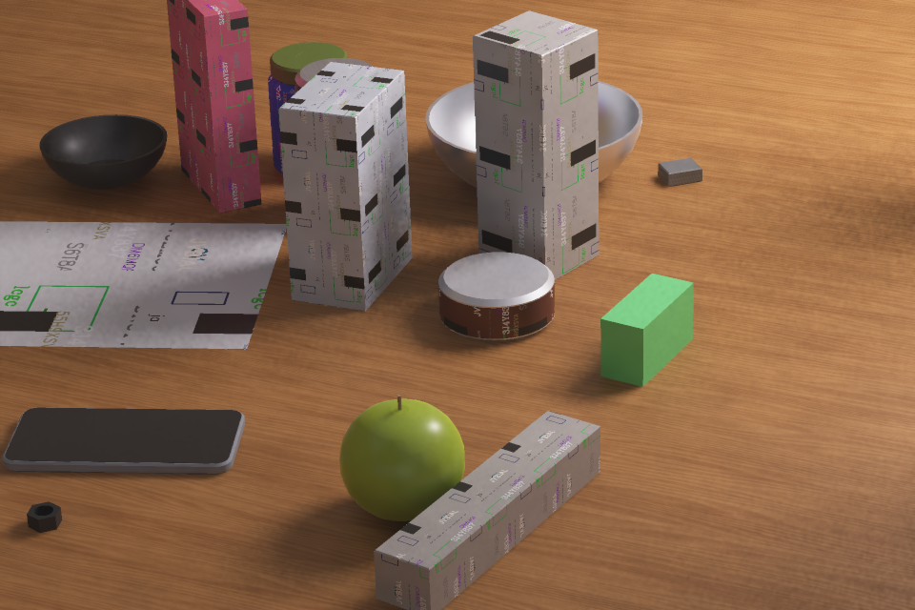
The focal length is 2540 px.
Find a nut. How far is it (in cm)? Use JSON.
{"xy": [44, 517], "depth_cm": 162.4}
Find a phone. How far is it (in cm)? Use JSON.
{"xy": [125, 440], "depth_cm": 171.1}
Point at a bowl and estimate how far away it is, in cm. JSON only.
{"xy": [104, 150], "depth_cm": 214.3}
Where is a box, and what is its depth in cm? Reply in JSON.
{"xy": [538, 140], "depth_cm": 186.3}
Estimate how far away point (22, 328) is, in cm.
187.9
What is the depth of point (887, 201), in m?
2.03
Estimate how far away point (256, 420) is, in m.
1.75
